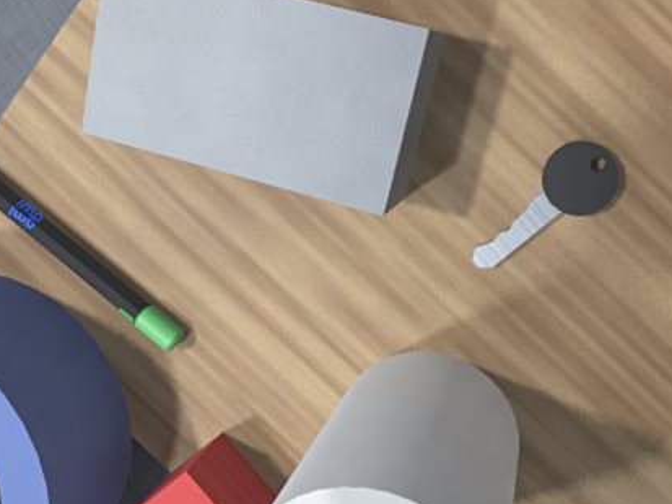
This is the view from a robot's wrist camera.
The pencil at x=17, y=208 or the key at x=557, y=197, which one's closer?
The key.

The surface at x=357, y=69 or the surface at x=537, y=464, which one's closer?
The surface at x=357, y=69.

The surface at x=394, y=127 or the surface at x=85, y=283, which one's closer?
The surface at x=394, y=127.

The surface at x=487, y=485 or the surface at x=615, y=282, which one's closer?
The surface at x=487, y=485.

